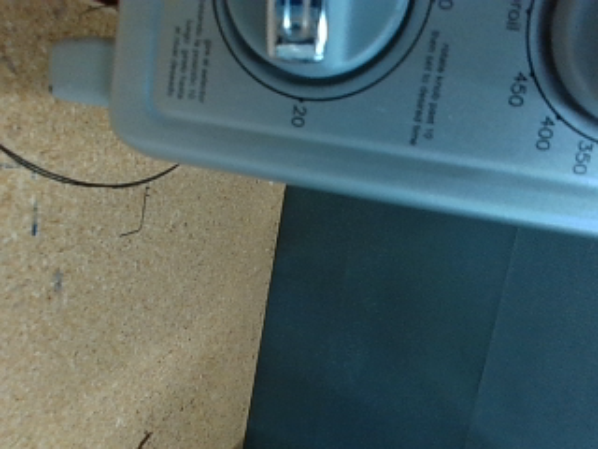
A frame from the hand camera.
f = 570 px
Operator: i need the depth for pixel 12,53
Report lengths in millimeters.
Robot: about 188 mm
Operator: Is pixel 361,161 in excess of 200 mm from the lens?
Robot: no
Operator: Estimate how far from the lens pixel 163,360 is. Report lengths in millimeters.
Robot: about 344 mm
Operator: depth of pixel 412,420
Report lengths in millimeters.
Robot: about 498 mm
